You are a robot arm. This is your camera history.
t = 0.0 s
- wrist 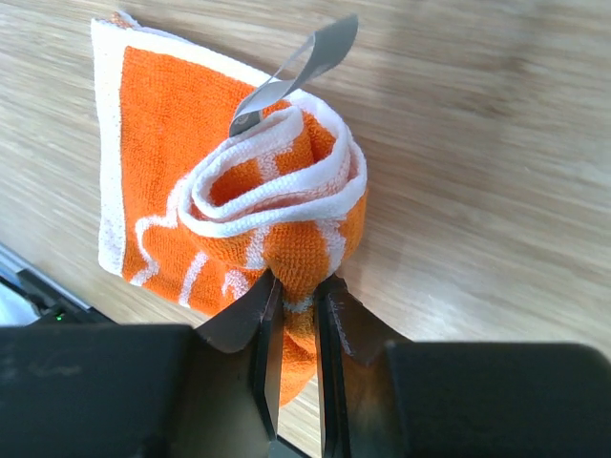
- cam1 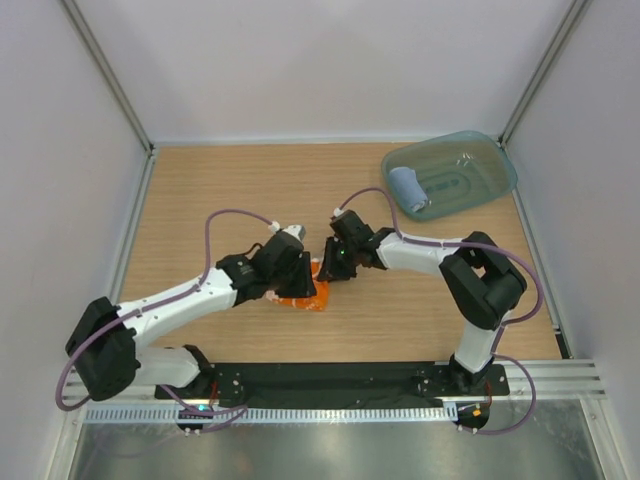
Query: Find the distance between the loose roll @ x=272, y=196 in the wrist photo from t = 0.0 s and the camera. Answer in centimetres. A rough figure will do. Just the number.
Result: 11
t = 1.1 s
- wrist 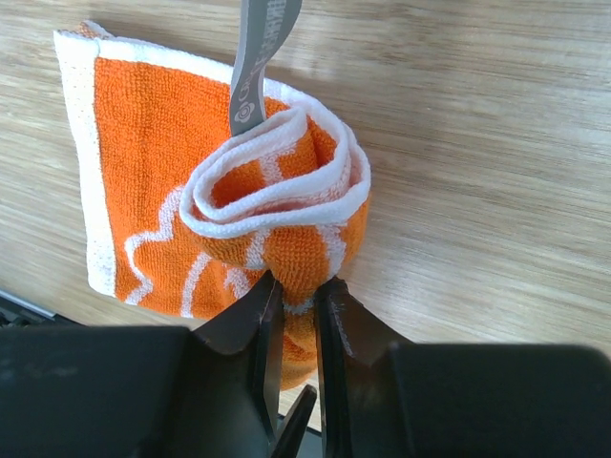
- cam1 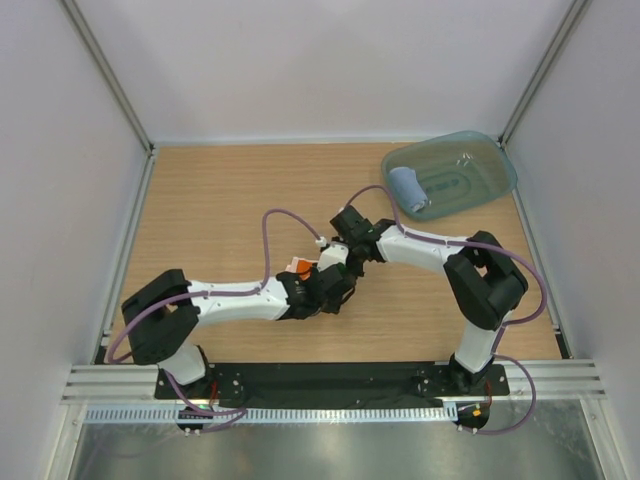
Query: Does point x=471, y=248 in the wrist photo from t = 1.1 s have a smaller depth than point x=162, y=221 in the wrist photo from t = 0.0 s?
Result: yes
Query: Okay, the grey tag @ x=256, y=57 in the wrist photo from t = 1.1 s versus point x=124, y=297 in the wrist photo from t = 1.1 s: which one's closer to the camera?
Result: grey tag @ x=256, y=57 in the wrist photo from t = 1.1 s
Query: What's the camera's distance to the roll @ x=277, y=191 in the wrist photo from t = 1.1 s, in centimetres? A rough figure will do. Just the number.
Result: 11
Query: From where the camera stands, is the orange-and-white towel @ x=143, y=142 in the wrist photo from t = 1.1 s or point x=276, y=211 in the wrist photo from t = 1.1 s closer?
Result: point x=276, y=211 in the wrist photo from t = 1.1 s
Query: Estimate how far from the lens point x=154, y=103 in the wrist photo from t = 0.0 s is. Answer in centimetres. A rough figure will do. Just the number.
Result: 15
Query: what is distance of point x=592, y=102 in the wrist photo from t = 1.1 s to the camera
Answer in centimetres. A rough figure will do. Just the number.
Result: 10
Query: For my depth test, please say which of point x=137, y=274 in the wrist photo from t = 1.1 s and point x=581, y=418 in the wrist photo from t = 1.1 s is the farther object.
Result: point x=137, y=274 in the wrist photo from t = 1.1 s
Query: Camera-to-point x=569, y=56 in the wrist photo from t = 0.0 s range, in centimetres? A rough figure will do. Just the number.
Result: 9
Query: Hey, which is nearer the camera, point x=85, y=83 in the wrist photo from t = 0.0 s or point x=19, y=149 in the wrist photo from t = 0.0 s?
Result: point x=85, y=83 in the wrist photo from t = 0.0 s
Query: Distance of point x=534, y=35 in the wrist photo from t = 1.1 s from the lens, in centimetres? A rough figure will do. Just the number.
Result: 9
